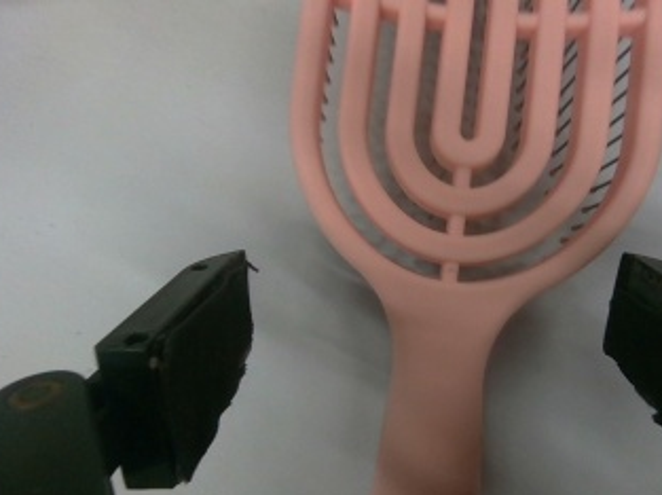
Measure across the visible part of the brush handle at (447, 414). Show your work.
Actual span ≈ 2.0 cm
Edges: (389, 408), (483, 418)
Apparent span = √((483 − 389)² + (418 − 408)²) = 95 px
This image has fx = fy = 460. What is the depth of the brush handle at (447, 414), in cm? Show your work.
Distance from the camera = focal length × actual span / apparent span = 460 × 2.0 / 95 = 9.7 cm
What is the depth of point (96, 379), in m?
0.062
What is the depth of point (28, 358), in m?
0.122
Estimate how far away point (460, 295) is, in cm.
9.6
